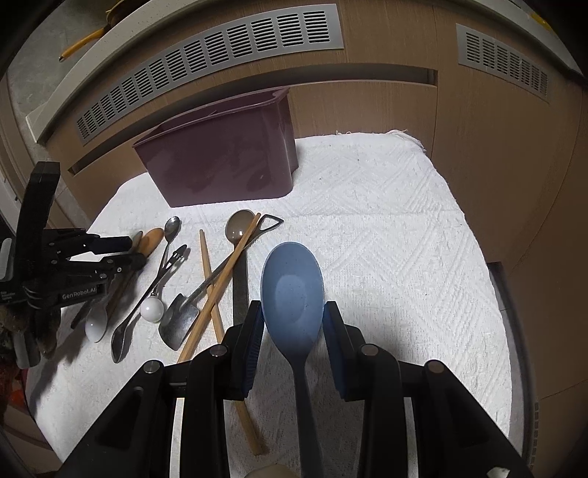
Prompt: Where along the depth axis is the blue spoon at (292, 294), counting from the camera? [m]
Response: 0.120 m.

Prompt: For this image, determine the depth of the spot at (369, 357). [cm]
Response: 7.3 cm.

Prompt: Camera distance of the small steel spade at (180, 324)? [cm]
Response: 15.7 cm.

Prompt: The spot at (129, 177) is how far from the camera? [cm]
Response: 41.1 cm.

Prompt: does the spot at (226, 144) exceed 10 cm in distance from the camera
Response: Yes.

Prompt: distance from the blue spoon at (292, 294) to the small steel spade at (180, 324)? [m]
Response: 0.102 m.

